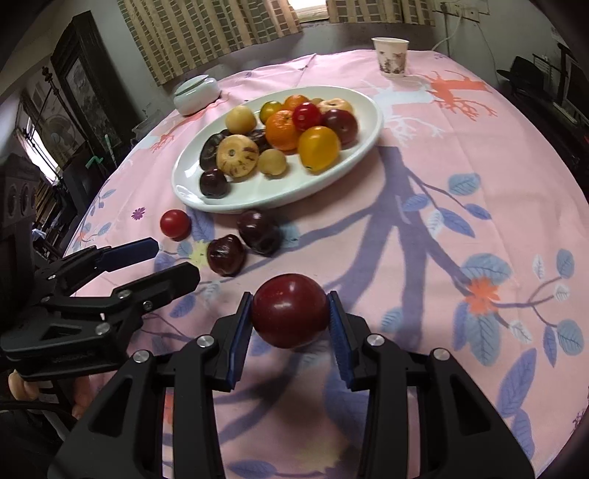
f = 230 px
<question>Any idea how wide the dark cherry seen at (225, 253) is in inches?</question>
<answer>1.2</answer>
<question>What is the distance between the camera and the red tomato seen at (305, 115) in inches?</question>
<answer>7.4</answer>
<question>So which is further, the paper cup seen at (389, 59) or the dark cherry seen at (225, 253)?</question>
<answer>paper cup</answer>
